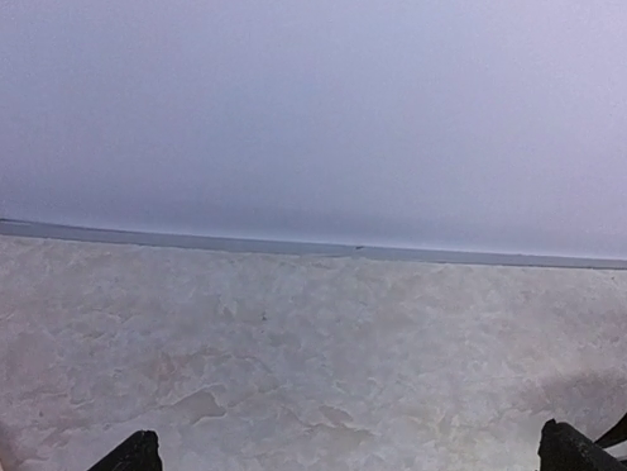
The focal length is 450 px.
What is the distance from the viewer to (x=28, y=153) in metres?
0.433

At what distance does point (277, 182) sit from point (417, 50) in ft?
0.683

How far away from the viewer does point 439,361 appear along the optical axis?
413 mm

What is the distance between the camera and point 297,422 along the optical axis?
1.125 feet

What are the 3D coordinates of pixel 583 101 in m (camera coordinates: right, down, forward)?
(0.325, -0.163, 0.456)

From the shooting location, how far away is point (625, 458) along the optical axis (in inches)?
13.06

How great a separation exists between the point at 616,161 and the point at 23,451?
744 millimetres

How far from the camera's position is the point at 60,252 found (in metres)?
0.439

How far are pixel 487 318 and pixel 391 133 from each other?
0.232 m

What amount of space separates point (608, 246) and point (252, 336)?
1.932 ft

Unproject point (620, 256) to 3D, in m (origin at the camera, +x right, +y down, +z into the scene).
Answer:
(0.526, 0.036, 0.643)

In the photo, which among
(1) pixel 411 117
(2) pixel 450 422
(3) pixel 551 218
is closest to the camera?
(2) pixel 450 422

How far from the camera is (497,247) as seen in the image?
59.4 cm

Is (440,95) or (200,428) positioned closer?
(200,428)

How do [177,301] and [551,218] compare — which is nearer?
[177,301]

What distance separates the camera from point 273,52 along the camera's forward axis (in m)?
0.401

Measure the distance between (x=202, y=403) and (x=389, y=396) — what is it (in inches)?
6.35

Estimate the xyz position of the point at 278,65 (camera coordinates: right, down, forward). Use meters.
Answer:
(-0.035, -0.164, 0.410)

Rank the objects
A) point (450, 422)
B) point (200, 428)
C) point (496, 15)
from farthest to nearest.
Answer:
point (496, 15) > point (450, 422) > point (200, 428)

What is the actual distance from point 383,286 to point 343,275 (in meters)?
0.046

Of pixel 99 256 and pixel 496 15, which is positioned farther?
pixel 99 256

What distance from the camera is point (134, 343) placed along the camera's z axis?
14.66 inches

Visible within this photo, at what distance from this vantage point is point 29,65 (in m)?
0.371
